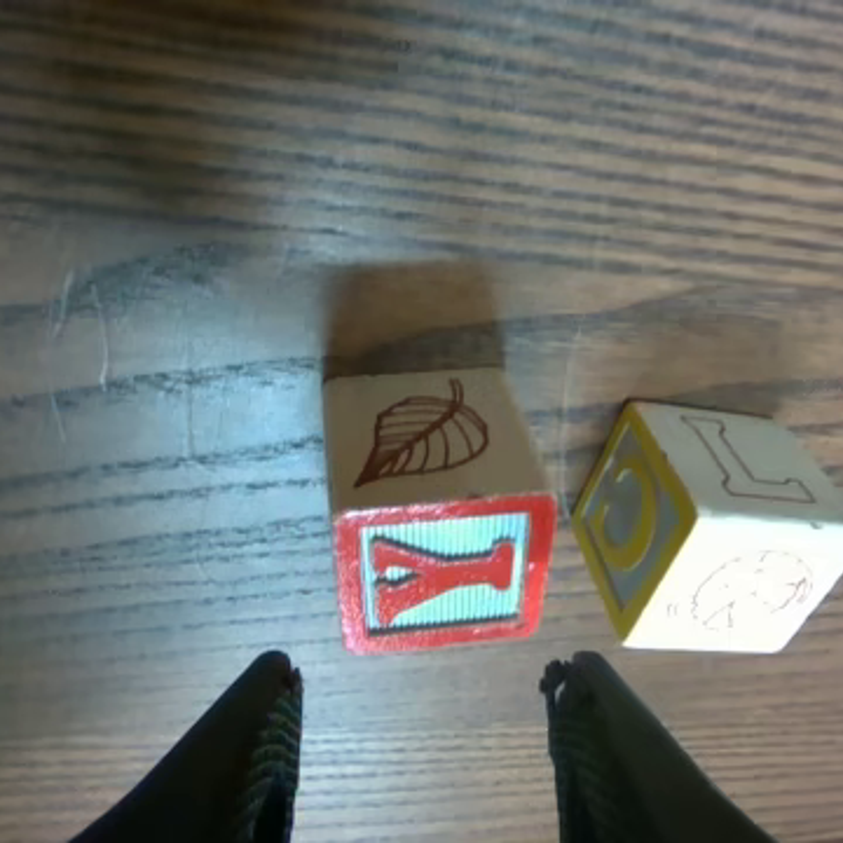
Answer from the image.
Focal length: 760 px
Would a finger opening of 12mm be too small for the small red-framed wooden cube at pixel (441, 495)?
(a) Yes (b) No
a
Left or right: which way does the whitish wooden cube at pixel (715, 523) travel to reach the small red-framed wooden cube at pixel (441, 495) in this shot?
(a) right (b) left
b
